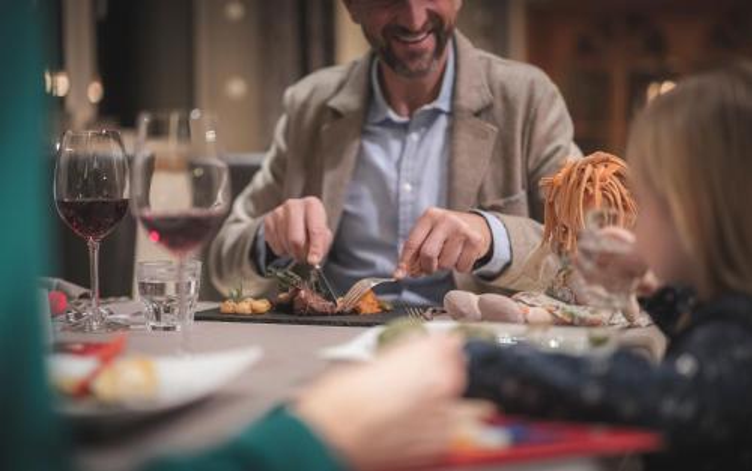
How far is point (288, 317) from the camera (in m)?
1.467
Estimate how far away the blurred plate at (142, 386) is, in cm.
86.2
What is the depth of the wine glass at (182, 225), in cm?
103.9
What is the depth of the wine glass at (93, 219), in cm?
144.1
